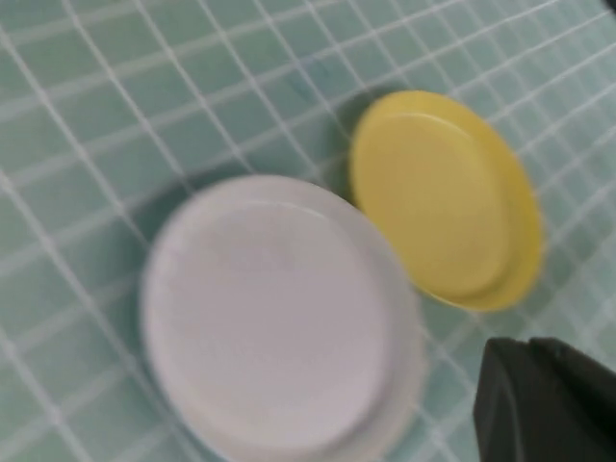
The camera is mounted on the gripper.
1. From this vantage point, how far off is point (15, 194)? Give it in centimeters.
approx. 33.2 centimeters
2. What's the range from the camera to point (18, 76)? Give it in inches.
approx. 14.1 inches
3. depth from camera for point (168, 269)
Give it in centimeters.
approx. 34.2 centimeters
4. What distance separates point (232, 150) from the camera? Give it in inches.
approx. 15.4 inches
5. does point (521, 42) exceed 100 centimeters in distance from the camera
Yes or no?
no
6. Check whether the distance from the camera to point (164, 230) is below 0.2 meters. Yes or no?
no
